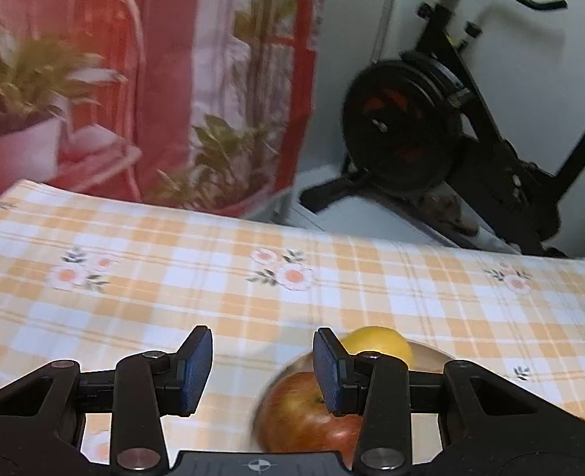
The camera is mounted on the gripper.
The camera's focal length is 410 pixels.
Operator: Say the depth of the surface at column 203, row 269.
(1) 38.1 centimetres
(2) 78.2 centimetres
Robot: (1) 38.1 centimetres
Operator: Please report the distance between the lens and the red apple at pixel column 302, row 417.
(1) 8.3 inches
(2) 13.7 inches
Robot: (1) 8.3 inches
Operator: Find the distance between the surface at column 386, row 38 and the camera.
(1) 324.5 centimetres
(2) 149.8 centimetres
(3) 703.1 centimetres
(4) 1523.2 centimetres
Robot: (2) 149.8 centimetres
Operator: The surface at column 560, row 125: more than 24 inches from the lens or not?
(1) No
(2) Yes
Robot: (2) Yes
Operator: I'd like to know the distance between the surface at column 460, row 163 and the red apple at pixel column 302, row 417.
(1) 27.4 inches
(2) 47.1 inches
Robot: (2) 47.1 inches
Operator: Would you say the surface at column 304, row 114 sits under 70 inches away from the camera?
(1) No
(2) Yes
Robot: (2) Yes
